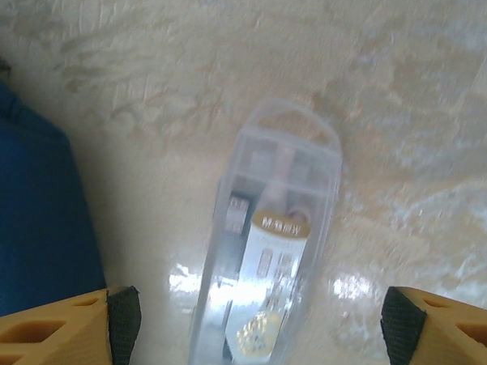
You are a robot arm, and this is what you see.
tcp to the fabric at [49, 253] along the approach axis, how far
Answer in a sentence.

Projected onto the approach axis, the distance from the fingertips to the fabric at [49, 253] comes to 2.2 centimeters.

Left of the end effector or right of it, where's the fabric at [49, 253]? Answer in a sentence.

For alignment with the fabric at [49, 253], the direction of travel is left.

